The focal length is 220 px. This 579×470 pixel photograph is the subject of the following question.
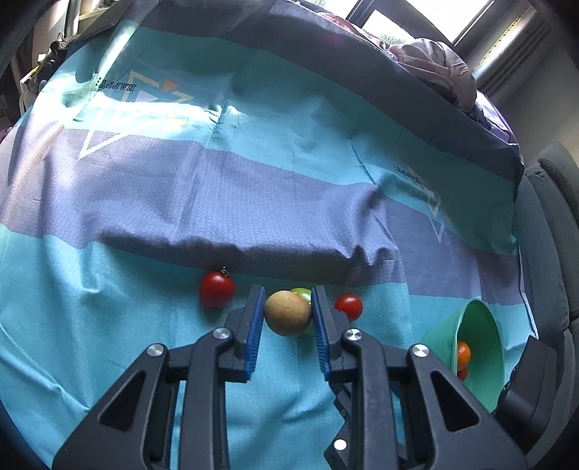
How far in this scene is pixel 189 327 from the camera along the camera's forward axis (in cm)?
15.2

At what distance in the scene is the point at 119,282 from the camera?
130 millimetres

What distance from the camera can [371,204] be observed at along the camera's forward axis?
0.961 feet

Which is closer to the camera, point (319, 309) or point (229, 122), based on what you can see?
point (319, 309)

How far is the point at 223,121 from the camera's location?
0.27 meters

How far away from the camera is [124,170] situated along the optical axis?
0.18 m

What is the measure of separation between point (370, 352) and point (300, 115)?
0.36 metres

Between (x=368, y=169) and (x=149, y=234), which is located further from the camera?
(x=368, y=169)

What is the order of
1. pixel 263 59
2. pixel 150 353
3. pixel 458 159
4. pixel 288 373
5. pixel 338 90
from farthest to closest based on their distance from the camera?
pixel 458 159
pixel 338 90
pixel 263 59
pixel 288 373
pixel 150 353

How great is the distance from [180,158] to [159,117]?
0.10 meters

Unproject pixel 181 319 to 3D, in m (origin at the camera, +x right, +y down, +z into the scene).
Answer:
(-0.086, 0.065, 0.151)

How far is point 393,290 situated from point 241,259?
157mm

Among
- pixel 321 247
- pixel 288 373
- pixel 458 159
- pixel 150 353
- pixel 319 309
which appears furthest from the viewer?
pixel 458 159

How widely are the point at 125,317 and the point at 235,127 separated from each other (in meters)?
0.26

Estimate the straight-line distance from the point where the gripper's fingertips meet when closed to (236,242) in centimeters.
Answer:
6.6

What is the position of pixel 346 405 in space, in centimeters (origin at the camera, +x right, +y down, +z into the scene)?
(3.7, 11.1, 11.2)

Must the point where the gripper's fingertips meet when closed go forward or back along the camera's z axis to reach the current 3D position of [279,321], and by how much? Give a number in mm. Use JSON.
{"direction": "back", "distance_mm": 24}

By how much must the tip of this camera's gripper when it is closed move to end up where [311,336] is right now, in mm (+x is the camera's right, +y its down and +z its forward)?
(20, 57, 57)

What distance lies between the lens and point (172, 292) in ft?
0.51

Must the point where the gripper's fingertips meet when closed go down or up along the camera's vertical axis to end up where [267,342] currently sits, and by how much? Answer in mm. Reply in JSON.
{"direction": "down", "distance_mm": 54}

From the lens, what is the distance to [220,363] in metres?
0.07

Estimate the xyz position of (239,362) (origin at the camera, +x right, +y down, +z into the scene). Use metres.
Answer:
(-0.018, 0.044, 0.068)

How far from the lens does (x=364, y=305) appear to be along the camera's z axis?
8.53 inches

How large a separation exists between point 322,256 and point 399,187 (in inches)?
10.24

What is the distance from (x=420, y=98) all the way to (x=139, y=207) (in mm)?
577

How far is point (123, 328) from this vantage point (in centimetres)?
12.1

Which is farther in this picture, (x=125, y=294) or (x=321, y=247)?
(x=321, y=247)
